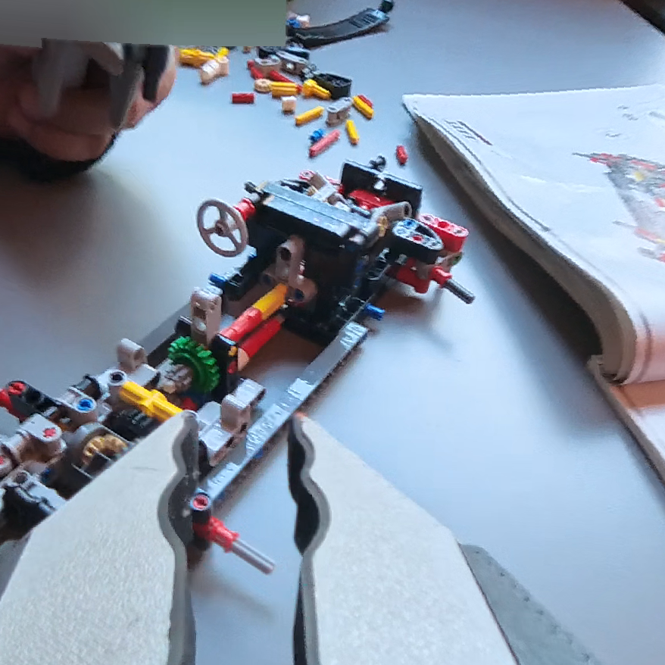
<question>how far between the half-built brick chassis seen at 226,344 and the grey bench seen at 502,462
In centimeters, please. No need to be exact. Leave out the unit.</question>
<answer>11</answer>
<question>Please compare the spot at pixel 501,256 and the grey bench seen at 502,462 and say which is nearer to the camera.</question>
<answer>grey bench seen at 502,462</answer>
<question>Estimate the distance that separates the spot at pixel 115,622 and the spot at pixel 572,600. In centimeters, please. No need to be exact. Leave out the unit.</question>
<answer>17</answer>
